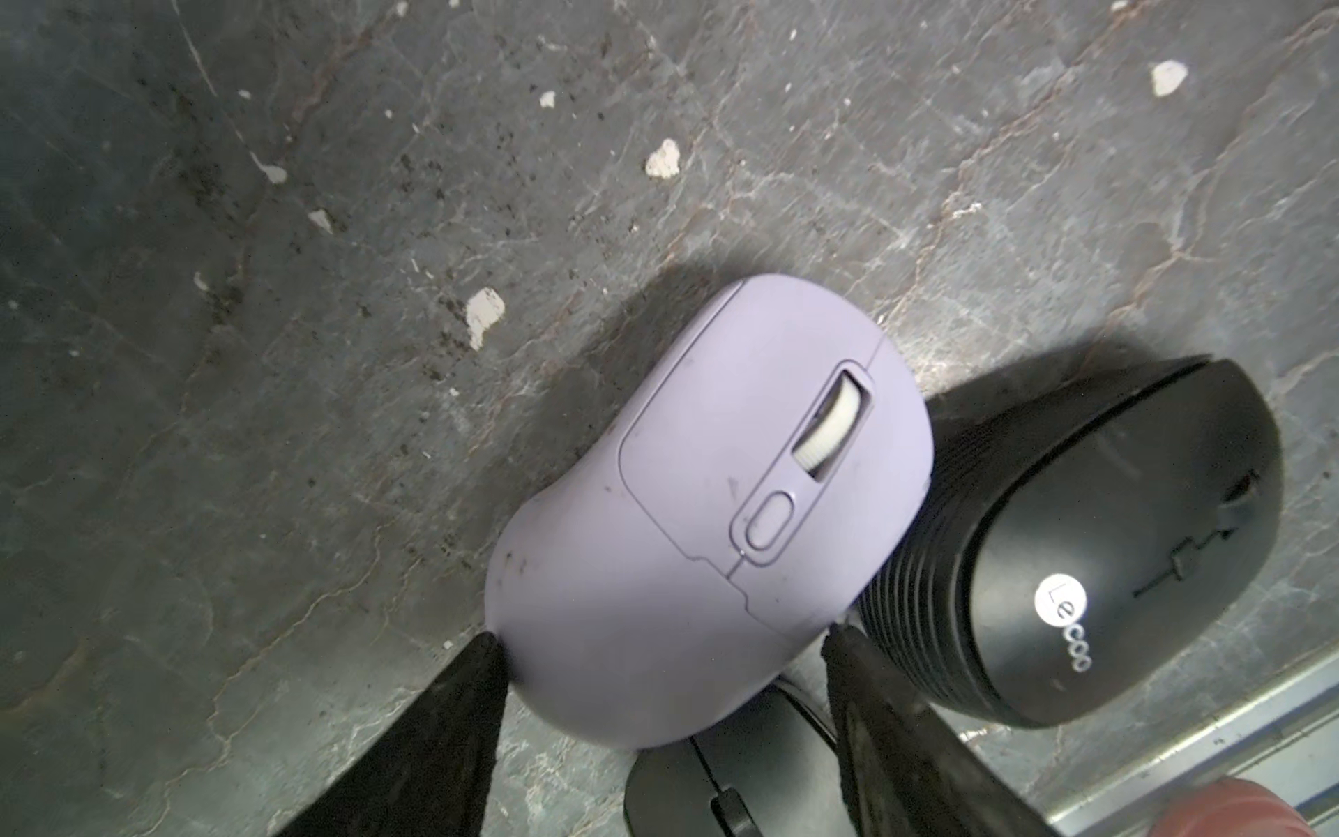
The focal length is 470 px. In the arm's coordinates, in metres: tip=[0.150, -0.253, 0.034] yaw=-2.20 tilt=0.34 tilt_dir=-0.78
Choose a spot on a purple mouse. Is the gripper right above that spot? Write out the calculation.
Purple mouse: pixel (676, 568)
Where the gripper would land: (668, 665)
Offset right in the picture ~ 0.001 m
Offset up in the picture ~ 0.026 m
Picture right, in the arm's axes = (cos(yaw), sin(yaw)) = (cos(-2.20), sin(-2.20)) = (-0.589, -0.808)
Picture up, in the arm's axes = (-sin(yaw), cos(yaw)) = (0.808, -0.589)
Move = offset right * picture right + offset up * picture up = 0.001 * (-0.589, -0.808) + 0.026 * (0.808, -0.589) = (0.020, -0.016) m
Target = tip + move = (0.150, -0.253) + (0.020, -0.016) = (0.170, -0.269) m
Distance to move = sqrt(0.020**2 + (-0.016)**2) = 0.026 m
Lined up (within 0.02 m)? 0.026 >= 0.02, so no
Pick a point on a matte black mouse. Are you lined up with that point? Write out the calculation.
Matte black mouse: pixel (746, 780)
Where the gripper would land: (668, 665)
Offset right in the picture ~ 0.018 m
Offset up in the picture ~ -0.030 m
Picture right, in the arm's axes = (cos(yaw), sin(yaw)) = (cos(-2.20), sin(-2.20)) = (-0.589, -0.808)
Picture up, in the arm's axes = (-sin(yaw), cos(yaw)) = (0.808, -0.589)
Move = offset right * picture right + offset up * picture up = 0.018 * (-0.589, -0.808) + (-0.030) * (0.808, -0.589) = (-0.035, 0.003) m
Target = tip + move = (0.150, -0.253) + (-0.035, 0.003) = (0.115, -0.250) m
Distance to move = sqrt((-0.035)**2 + 0.003**2) = 0.035 m
Lined up (within 0.02 m)? 0.035 >= 0.02, so no
